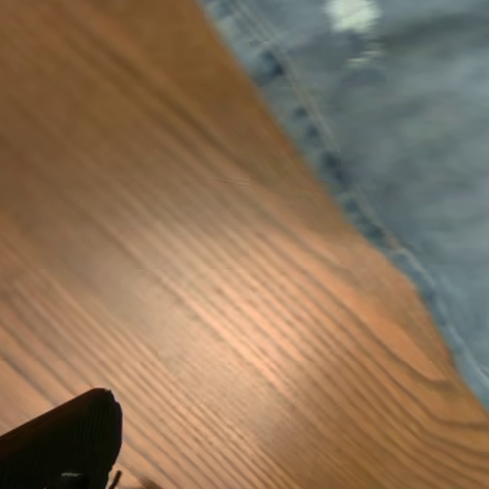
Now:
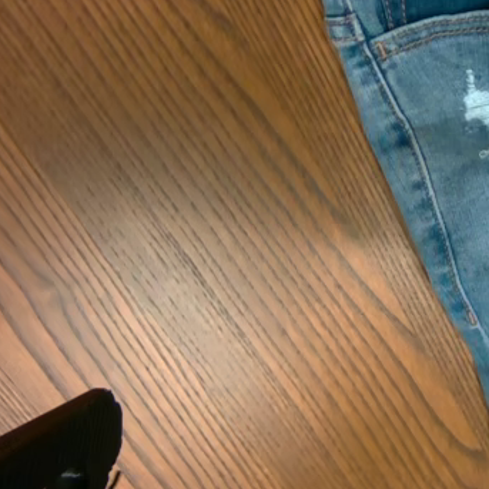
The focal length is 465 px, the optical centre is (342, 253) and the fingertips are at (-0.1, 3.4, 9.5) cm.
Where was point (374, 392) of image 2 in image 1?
[323, 338]
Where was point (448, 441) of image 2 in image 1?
[410, 376]
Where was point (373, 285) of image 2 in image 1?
[293, 228]
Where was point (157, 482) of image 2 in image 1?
[140, 455]
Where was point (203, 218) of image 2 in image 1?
[113, 192]
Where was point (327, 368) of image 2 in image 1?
[269, 321]
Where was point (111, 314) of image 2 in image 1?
[55, 300]
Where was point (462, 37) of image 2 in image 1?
out of view
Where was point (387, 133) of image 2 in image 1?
[260, 64]
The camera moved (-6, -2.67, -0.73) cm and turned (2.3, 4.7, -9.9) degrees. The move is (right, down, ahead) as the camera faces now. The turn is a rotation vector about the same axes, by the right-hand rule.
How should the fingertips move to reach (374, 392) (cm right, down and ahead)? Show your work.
Match in image 1: (323, 338)
Lens distortion: small
Without the rotation = (323, 338) rotated by (-2.3, -4.7, 9.9) degrees = (268, 350)
Parallax in x = 268 - 374 = -106 px
Pixels from centre = 268 - 342 = -74 px
Depth = (focal length × move right - pixels from centre × move ahead) / parallax = (465 × (-6) - (-74) × (-0.73)) / (-106) = (-2790 - 54.02) / (-106) = -2844.02 / (-106) = 26.8 cm
Right of the camera = (x - centre x) × depth / focal length = (374 - 342) × 26.8 / 465 = 1.8 cm
Down from the camera = (y - centre y) × depth / focal length = (392 - 253) × 26.8 / 465 = 8.0 cm
From the fingertips = (right, down, depth) - fingertips = (1.8, 8.0, 26.8) - (-0.1, 3.4, 9.5) = (1.9, 4.6, 17.3) cm
Between the fingers? no
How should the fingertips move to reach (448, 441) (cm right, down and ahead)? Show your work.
Match in image 1: (410, 376)
Lens distortion: small
Without the rotation = (410, 376) rotated by (-2.3, -4.7, 9.9) degrees = (348, 402)
Parallax in x = 348 - 448 = -100 px
Pixels from centre = 348 - 342 = 6 px
Depth = (focal length × move right - pixels from centre × move ahead) / parallax = (465 × (-6) - 6 × (-0.73)) / (-100) = (-2790 - (-4.38)) / (-100) = -2785.62 / (-100) = 27.9 cm
Right of the camera = (x - centre x) × depth / focal length = (448 - 342) × 27.9 / 465 = 6.4 cm
Down from the camera = (y - centre y) × depth / focal length = (441 - 253) × 27.9 / 465 = 11.3 cm
From the fingertips = (right, down, depth) - fingertips = (6.4, 11.3, 27.9) - (-0.1, 3.4, 9.5) = (6.5, 7.9, 18.4) cm
Between the fingers? no
